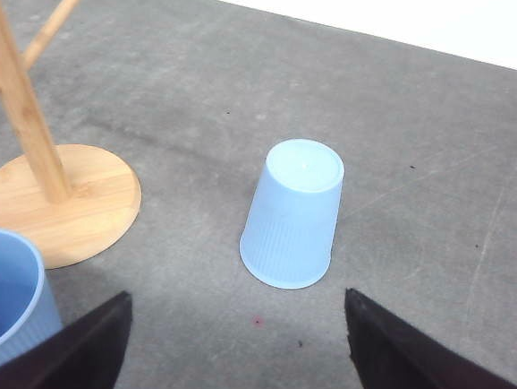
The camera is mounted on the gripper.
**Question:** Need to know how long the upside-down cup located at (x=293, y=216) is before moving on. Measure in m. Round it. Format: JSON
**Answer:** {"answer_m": 0.13}

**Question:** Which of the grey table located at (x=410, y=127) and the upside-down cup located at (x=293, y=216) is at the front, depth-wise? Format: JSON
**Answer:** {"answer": "upside-down cup"}

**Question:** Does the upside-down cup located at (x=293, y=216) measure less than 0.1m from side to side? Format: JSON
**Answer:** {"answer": true}

